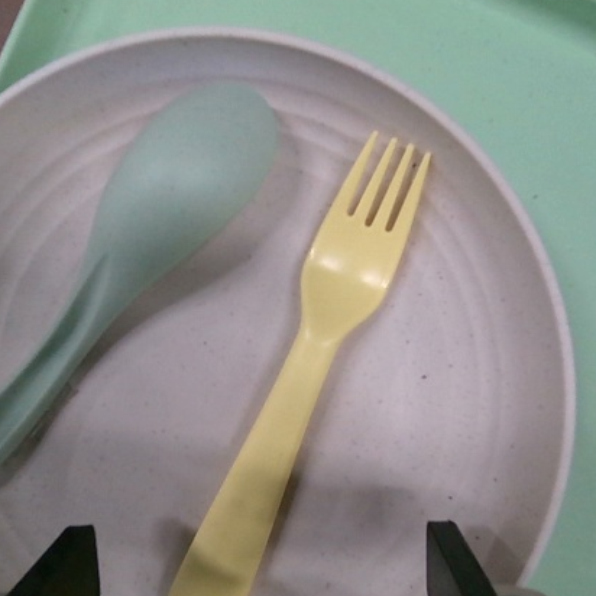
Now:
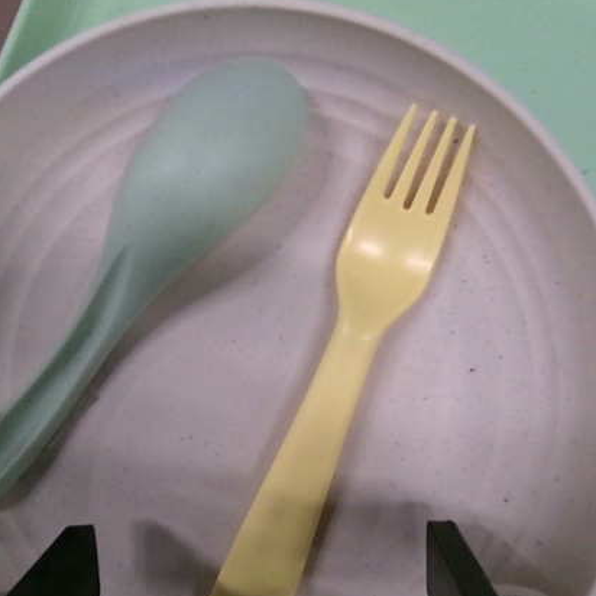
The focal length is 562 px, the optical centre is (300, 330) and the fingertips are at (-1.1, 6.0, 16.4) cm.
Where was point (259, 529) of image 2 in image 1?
[222, 518]
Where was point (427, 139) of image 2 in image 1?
[387, 163]
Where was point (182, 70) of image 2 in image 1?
[164, 90]
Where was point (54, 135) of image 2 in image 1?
[43, 146]
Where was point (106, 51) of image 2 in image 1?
[93, 71]
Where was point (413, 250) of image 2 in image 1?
[372, 265]
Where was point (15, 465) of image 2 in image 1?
out of view
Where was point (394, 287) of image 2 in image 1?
[353, 298]
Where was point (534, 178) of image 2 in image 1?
[484, 202]
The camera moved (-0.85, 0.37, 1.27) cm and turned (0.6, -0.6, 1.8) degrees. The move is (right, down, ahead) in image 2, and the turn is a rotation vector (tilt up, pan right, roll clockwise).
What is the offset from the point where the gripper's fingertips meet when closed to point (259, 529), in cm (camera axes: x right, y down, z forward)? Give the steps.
Same point in image 1: (222, 518)
Lens distortion: small
Corrected for the turn = (222, 518) rotated by (-0.6, 0.6, -1.8) degrees = (234, 527)
Parallax in x = 234 − 259 = -25 px
Pixels from centre = 234 − 300 = -66 px
Depth = (focal length × move right − pixels from centre × move ahead) / parallax = (562 × (-0.85) − (-66) × 1.27) / (-25) = (-477.7 − (-83.82)) / (-25) = -393.88 / (-25) = 15.8 cm
Right of the camera = (x − centre x) × depth / focal length = (259 − 300) × 15.8 / 562 = -1.2 cm
Down from the camera = (y − centre y) × depth / focal length = (529 − 330) × 15.8 / 562 = 5.6 cm
Offset = (right, down, depth) − fingertips = (-1.2, 5.6, 15.8) − (-1.1, 6.0, 16.4) = (-0.1, -0.4, -0.6) cm
Between the fingers? yes
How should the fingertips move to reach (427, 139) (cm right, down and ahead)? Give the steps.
Same point in image 1: (387, 163)
Lens distortion: small
Corrected for the turn = (387, 163) rotated by (-0.6, 0.6, -1.8) degrees = (388, 166)
Parallax in x = 388 − 427 = -39 px
Pixels from centre = 388 − 300 = 88 px
Depth = (focal length × move right − pixels from centre × move ahead) / parallax = (562 × (-0.85) − 88 × 1.27) / (-39) = (-477.7 − 111.76) / (-39) = -589.46 / (-39) = 15.1 cm
Right of the camera = (x − centre x) × depth / focal length = (427 − 300) × 15.1 / 562 = 3.4 cm
Down from the camera = (y − centre y) × depth / focal length = (139 − 330) × 15.1 / 562 = -5.1 cm
Offset = (right, down, depth) − fingertips = (3.4, -5.1, 15.1) − (-1.1, 6.0, 16.4) = (4.5, -11.1, -1.3) cm
Between the fingers? no
